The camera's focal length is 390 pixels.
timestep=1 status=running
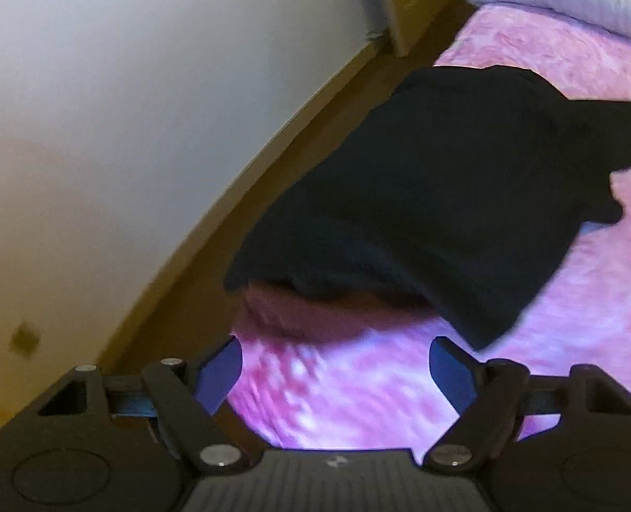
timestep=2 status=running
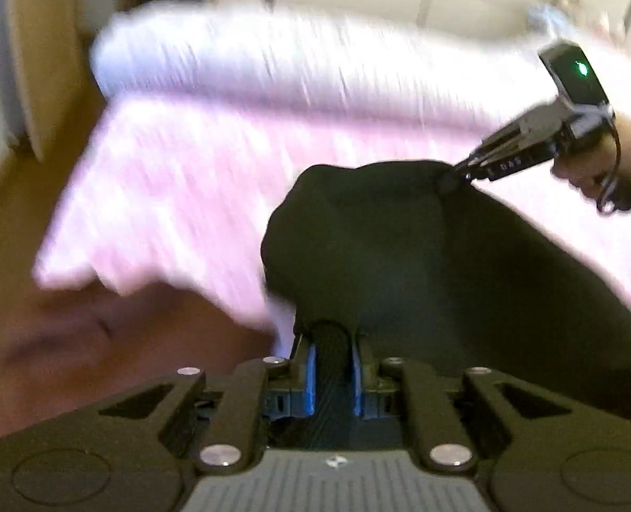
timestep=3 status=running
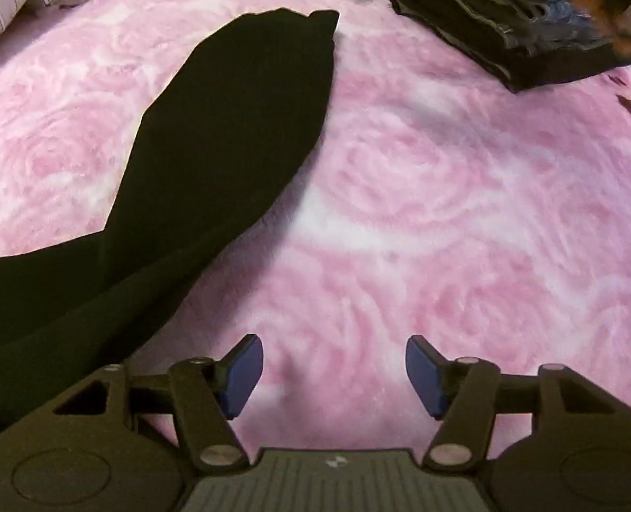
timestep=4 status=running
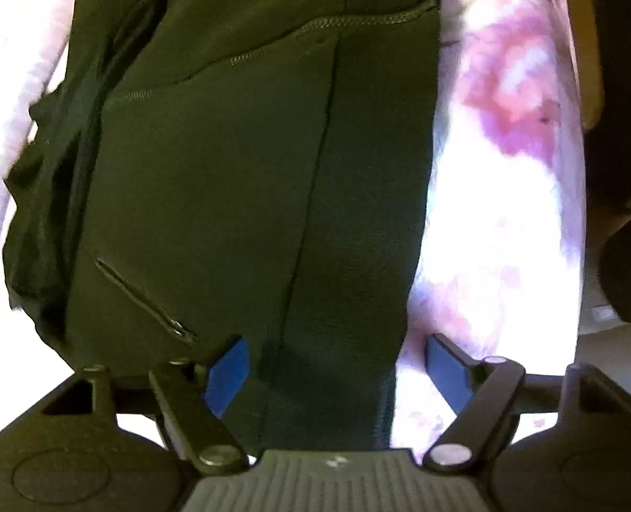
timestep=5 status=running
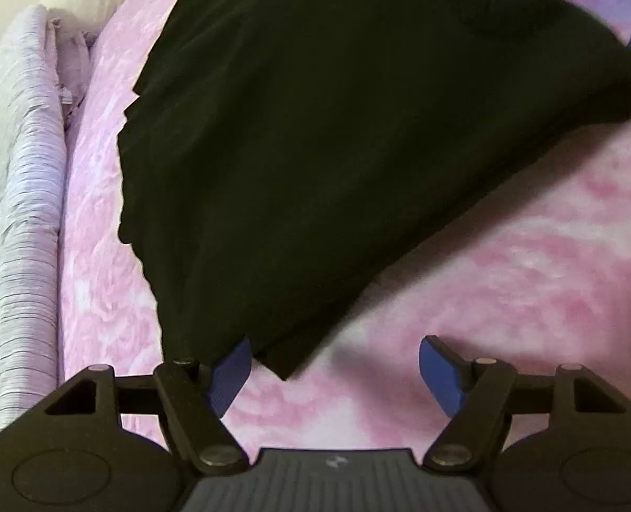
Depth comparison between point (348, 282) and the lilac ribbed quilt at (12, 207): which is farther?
the lilac ribbed quilt at (12, 207)
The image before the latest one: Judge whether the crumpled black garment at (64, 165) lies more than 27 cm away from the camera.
yes
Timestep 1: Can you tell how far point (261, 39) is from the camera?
97.9 cm
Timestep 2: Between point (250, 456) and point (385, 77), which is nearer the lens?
point (250, 456)
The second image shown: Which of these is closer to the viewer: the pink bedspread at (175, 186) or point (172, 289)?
point (172, 289)
